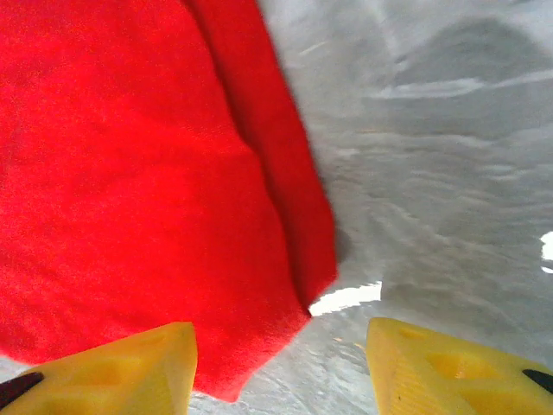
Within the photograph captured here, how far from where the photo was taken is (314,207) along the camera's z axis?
4.02 inches

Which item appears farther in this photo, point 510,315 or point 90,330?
point 90,330

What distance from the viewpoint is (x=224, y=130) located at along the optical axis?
106mm

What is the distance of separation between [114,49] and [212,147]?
49mm

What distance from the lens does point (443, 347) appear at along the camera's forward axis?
0.072 meters

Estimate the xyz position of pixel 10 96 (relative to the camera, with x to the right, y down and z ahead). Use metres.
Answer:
(-0.117, -0.049, 0.147)

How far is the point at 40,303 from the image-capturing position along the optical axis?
0.189m

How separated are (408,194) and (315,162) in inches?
1.06

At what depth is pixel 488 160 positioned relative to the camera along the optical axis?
8.0 cm

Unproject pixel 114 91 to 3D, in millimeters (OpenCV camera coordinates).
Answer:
(-59, -42, 121)

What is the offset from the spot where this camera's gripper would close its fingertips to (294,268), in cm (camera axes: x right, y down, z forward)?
(0.4, -1.6, 1.7)

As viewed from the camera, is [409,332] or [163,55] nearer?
[409,332]

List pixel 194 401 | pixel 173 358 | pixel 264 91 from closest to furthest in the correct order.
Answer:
pixel 173 358, pixel 264 91, pixel 194 401

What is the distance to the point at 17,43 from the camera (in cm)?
13.4

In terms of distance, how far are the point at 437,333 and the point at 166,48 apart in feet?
0.367

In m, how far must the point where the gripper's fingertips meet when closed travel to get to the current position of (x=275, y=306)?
0.025

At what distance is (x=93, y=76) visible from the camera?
12.3 centimetres

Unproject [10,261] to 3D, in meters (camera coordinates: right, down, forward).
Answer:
(-0.149, 0.030, 0.187)

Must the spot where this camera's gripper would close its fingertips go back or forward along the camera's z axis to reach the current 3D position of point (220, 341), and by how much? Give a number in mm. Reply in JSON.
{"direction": "forward", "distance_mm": 39}

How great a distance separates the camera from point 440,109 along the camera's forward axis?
0.081 metres

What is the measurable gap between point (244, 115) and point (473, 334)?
9.1 centimetres

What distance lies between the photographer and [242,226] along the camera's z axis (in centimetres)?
11.4

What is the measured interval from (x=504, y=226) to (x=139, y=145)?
0.118 metres

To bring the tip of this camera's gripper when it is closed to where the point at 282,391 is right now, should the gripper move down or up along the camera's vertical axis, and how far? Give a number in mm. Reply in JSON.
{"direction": "down", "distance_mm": 37}

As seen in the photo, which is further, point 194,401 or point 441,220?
point 194,401

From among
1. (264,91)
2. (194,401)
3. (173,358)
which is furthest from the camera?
(194,401)
